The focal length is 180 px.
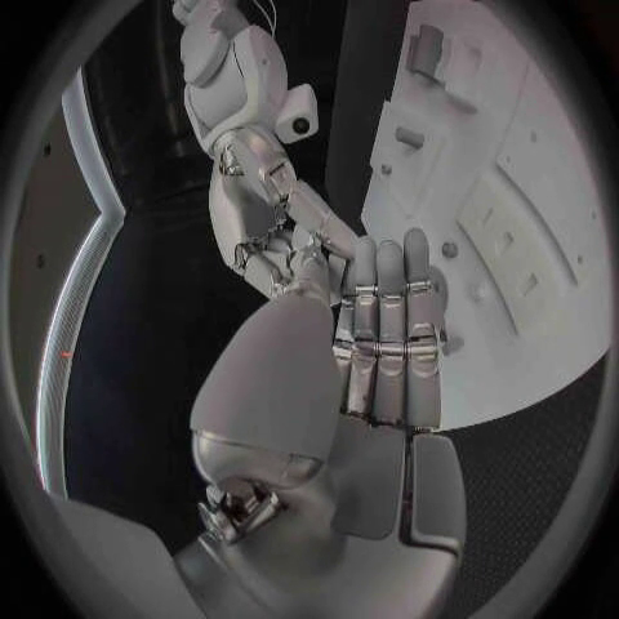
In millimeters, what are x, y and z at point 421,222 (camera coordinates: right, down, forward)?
(148, -95, 199)

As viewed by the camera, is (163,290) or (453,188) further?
(163,290)

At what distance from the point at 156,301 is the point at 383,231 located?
1.09 m

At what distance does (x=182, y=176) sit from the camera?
3.969 ft

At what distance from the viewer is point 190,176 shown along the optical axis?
4.069 feet

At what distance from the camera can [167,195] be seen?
50.29 inches

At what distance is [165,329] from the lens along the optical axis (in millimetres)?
685

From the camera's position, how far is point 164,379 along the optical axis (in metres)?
0.58

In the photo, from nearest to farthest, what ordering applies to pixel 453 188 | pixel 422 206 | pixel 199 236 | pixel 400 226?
pixel 453 188
pixel 422 206
pixel 400 226
pixel 199 236

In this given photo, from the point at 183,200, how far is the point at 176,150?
38.6 centimetres

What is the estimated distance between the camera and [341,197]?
519 mm

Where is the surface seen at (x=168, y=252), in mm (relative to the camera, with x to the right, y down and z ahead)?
(-971, -320, 938)

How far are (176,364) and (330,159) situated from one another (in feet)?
3.05

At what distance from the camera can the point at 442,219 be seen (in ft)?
0.53

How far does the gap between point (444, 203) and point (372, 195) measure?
0.616 ft

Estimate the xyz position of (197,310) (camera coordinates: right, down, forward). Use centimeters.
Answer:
(-54.8, -0.3, 74.9)

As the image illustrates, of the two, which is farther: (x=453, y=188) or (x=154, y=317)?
(x=154, y=317)

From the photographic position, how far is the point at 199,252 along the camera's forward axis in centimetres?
93.6

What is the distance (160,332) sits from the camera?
676 mm

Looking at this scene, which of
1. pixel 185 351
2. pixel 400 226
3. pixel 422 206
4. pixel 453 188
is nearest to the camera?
pixel 453 188

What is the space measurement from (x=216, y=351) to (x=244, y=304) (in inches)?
8.29

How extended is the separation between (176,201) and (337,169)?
1.60 m
